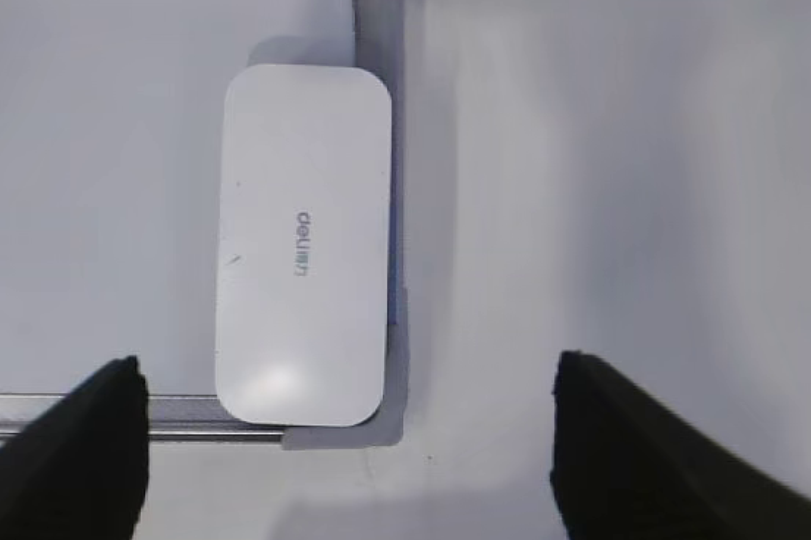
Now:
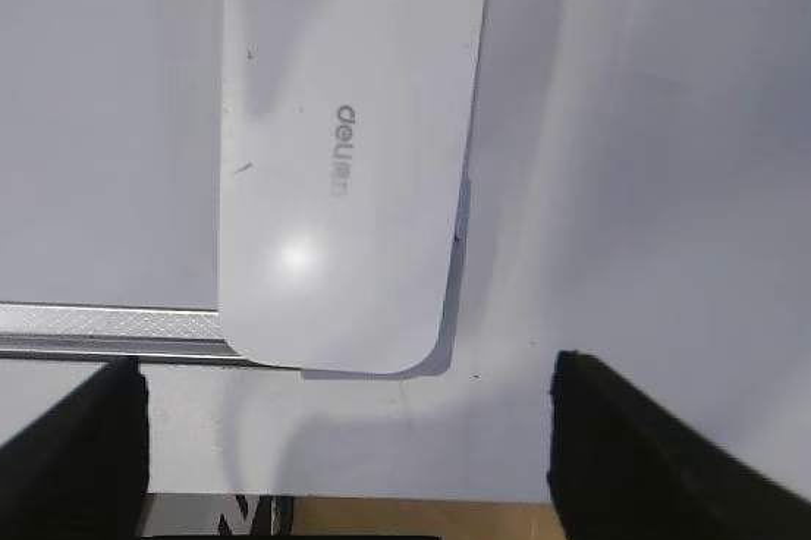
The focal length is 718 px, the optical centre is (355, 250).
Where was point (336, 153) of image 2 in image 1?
[298, 245]
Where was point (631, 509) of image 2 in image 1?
on the gripper
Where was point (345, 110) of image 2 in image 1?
[303, 215]
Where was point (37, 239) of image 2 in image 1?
[77, 341]
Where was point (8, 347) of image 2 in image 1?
hidden
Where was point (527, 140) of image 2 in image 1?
[448, 254]
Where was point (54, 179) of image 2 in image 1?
[95, 294]
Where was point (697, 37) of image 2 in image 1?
[559, 177]
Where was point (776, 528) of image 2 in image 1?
on the gripper
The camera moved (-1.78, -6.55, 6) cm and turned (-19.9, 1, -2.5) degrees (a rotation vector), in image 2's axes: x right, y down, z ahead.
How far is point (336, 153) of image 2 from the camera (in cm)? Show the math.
Match in image 1: (298, 245)
Lens distortion: small
With the camera's turn undone = (298, 245) rotated by (19.9, -1, 2.5) degrees = (287, -19)
Shift in y = -19 - 153 = -172 px
Pixels from centre = -19 - 250 = -269 px
Depth = (focal length * move down - pixels from centre * move ahead) / shift = (718 * (-6.55) - (-269) * 6) / (-172) = (-4702.9 - (-1614)) / (-172) = -3088.9 / (-172) = 18.0 cm
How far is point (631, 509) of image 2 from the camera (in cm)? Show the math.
Match in image 1: it moves with the camera, so can't triangulate
Depth by eye: about 9.2 cm
